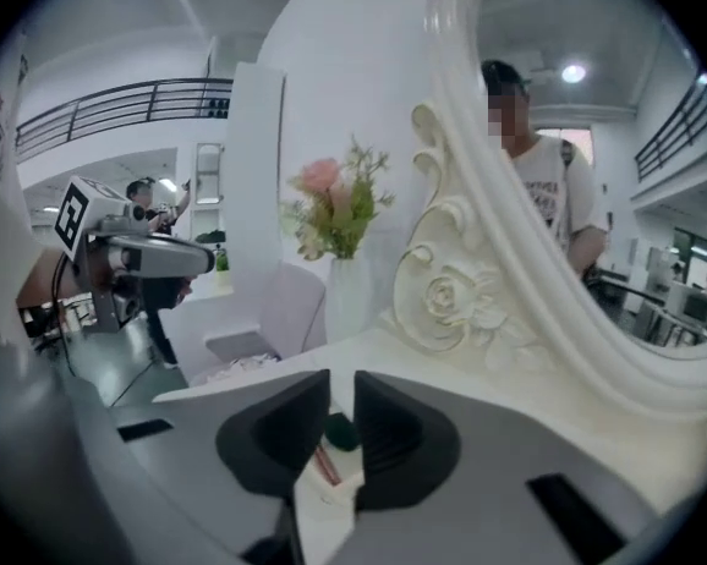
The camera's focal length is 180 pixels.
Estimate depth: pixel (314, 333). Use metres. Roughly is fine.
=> 0.49
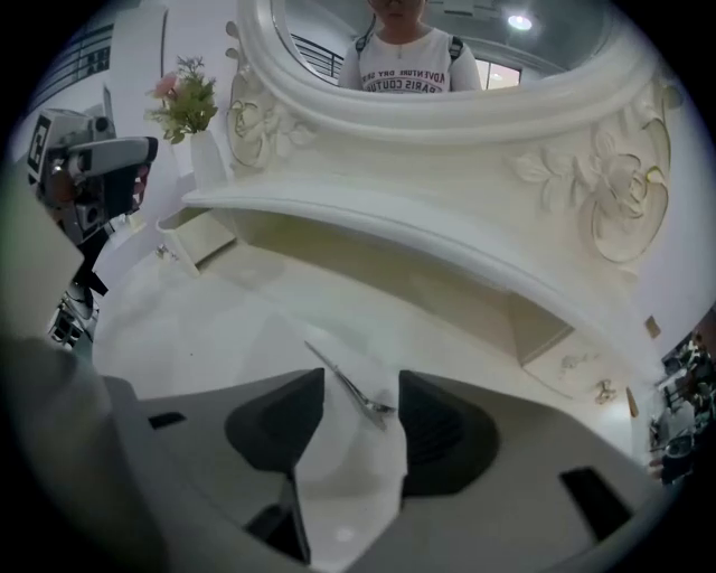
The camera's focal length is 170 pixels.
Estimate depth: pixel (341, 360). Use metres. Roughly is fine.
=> 0.13
